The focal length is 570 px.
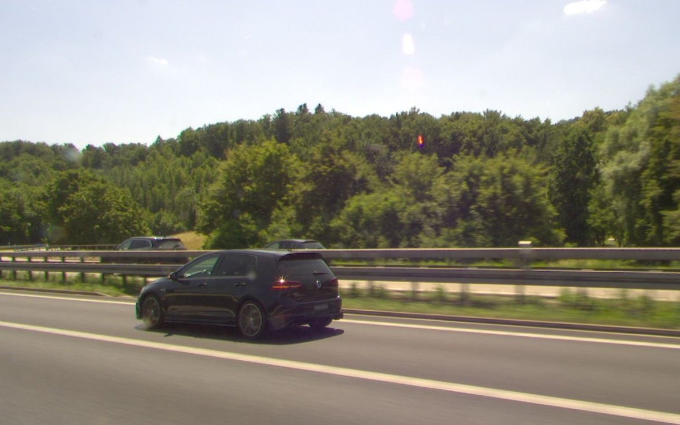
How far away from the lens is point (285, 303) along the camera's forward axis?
895cm

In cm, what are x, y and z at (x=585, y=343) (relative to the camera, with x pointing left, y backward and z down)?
(-371, -817, 191)

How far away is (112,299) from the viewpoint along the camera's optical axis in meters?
17.3

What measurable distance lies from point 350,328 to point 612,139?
4624 centimetres

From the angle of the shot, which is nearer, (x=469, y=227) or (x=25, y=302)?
(x=25, y=302)

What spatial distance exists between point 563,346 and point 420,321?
3583 millimetres

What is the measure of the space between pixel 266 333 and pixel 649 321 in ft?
22.3

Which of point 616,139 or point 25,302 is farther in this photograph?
point 616,139

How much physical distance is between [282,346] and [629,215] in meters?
43.6

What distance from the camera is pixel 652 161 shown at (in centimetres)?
3974

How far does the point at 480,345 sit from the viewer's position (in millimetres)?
8515

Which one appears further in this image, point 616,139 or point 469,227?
point 616,139

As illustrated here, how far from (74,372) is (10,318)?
23.3 feet

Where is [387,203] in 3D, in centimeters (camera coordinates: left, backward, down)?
(-296, -3483, -50)

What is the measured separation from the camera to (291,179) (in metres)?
47.6

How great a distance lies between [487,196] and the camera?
101 ft

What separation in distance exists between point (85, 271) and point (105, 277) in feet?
4.47

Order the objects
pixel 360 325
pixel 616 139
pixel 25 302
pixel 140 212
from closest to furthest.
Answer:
pixel 360 325 < pixel 25 302 < pixel 616 139 < pixel 140 212

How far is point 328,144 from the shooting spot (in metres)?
41.3

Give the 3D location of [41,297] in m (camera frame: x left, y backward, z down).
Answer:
(8.85, -18.71, 2.49)

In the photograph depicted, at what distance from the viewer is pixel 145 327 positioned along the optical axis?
453 inches

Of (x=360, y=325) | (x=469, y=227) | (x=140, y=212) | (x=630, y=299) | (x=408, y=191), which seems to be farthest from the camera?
(x=140, y=212)

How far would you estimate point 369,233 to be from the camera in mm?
35348
